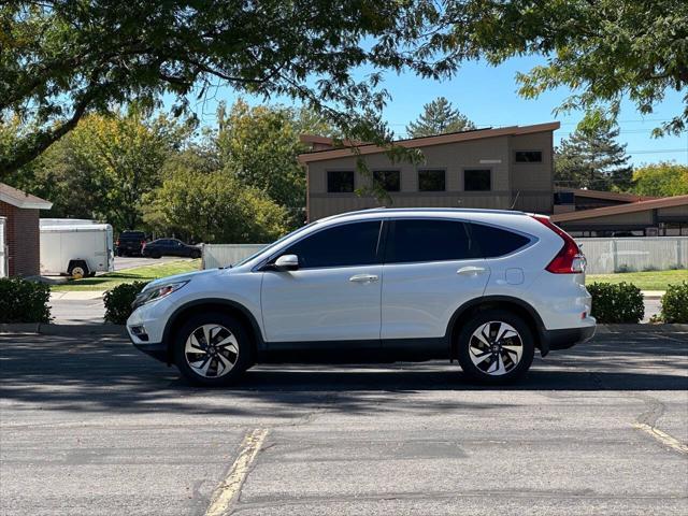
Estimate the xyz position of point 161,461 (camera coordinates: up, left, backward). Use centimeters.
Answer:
(-142, 127, -601)

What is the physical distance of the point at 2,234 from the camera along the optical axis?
28438 millimetres

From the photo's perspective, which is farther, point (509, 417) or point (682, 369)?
point (682, 369)

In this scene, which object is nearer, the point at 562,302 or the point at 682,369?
the point at 562,302

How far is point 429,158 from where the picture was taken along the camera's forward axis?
40.6 m

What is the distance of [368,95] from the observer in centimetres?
1569

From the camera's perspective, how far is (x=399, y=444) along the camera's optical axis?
6.44m

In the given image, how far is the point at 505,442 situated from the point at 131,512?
2.87m

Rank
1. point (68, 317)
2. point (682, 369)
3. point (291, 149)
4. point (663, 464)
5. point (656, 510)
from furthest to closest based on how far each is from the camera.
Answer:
point (291, 149), point (68, 317), point (682, 369), point (663, 464), point (656, 510)

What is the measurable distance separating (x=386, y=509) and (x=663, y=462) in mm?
2176

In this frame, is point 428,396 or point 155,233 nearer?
point 428,396

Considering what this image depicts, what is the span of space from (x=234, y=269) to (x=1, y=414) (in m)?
2.59

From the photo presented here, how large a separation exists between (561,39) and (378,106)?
135 inches

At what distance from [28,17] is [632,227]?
32096 mm

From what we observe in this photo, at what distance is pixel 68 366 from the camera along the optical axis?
10.9 meters

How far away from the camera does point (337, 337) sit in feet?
28.5

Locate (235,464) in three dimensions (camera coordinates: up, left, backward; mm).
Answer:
(-1413, 738, -5887)

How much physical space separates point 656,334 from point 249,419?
367 inches

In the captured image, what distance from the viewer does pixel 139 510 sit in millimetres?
5008

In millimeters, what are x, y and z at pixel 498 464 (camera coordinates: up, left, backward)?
(-1402, -1045, -5840)

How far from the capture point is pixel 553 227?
9.02 metres

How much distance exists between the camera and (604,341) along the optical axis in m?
13.7

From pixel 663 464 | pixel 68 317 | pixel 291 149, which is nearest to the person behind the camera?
pixel 663 464
